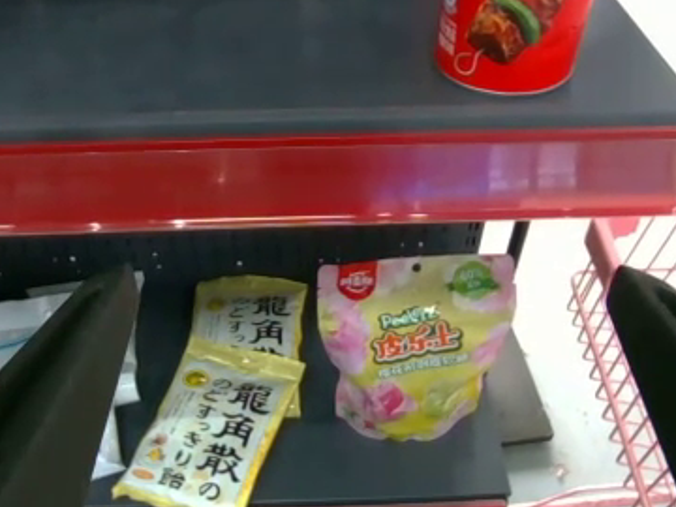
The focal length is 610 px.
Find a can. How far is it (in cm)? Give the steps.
Pixel: (515, 8)
Edges: (438, 30), (583, 30)
Apparent size = 583 − 438 = 145 px
True size ≈ 6.4 cm
Distance from the camera = focal length × true size / apparent size = 610 × 6.4 / 145 = 26.9 cm
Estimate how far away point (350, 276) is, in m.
0.546
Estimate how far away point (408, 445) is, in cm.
66.0
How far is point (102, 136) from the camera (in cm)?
26.5
